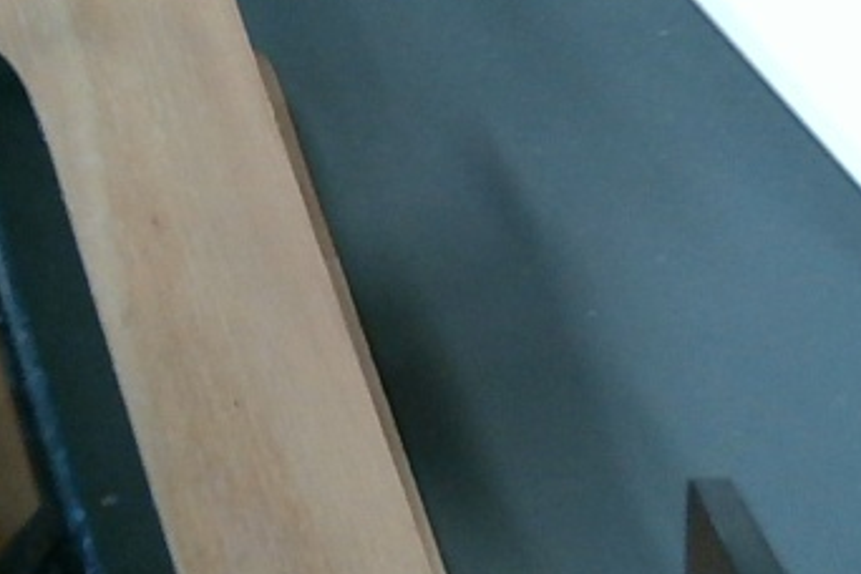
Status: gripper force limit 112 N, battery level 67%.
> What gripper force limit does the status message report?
The reported gripper force limit is 112 N.
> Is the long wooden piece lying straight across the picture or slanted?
It is slanted, running diagonally from the upper left down toward the bottom.
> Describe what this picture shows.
A close, slightly blurry view shows a light wooden piece running diagonally beside a dark blue-gray surface, with a bright white area in the top right corner and a small dark object at the bottom right.
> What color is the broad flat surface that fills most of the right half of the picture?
It is a dark bluish gray.
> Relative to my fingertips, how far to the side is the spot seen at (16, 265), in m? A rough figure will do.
Left 0.05 metres.
